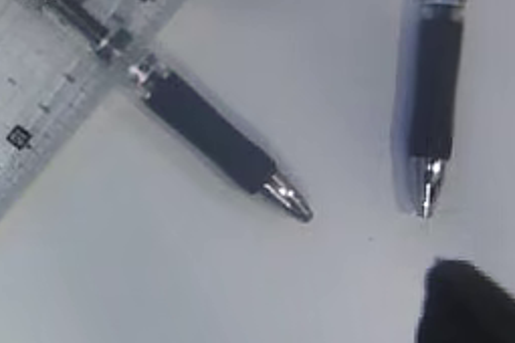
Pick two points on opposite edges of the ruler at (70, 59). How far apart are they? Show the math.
Physical size ≈ 3.4 cm
Opposite edges: (7, 10), (107, 88)
Size in pixels = √((107 − 7)² + (88 − 10)²) = 127 px
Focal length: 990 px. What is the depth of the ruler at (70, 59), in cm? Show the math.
Distance from the camera = focal length × physical size ÷ size in pixels = 990 × 3.4 ÷ 127 = 26.5 cm
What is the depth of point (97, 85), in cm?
26.1
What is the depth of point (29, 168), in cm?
25.9
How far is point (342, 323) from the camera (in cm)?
26.9
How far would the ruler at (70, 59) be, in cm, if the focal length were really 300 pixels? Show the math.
Distance from the camera = focal length × physical size ÷ size in pixels = 300 × 3.4 ÷ 127 = 8.0 cm
